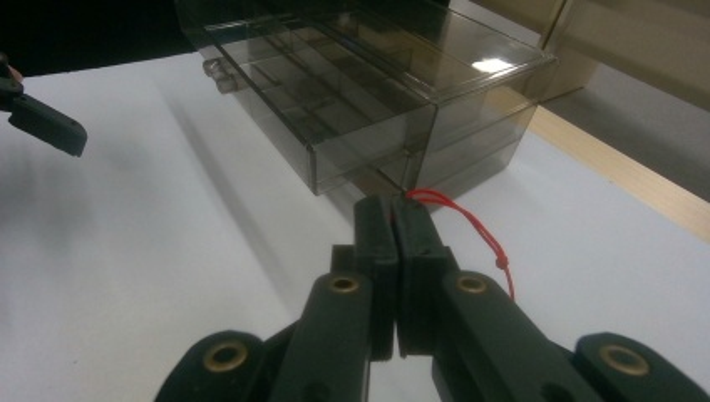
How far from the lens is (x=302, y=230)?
0.26 m

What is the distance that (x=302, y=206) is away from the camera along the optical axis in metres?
0.28

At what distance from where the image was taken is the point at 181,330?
0.21m

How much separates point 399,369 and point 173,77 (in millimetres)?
366

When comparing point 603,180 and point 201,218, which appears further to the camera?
point 603,180

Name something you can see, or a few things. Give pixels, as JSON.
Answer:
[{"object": "thin cord", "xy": [476, 226]}]

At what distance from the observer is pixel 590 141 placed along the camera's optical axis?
1.349 feet

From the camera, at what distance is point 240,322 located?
21.3cm

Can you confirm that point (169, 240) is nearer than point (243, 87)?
No

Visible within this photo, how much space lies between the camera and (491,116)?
0.24 metres

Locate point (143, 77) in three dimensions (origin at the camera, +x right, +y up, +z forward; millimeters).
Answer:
(-225, 131, 385)

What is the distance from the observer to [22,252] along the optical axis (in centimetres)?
23.3

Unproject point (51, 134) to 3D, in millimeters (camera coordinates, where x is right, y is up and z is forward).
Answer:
(-195, 42, 233)

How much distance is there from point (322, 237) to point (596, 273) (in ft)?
0.65

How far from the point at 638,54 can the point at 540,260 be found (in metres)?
1.42

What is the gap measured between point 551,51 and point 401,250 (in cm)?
172.6

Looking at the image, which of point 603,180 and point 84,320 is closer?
point 84,320

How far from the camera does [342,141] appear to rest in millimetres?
180
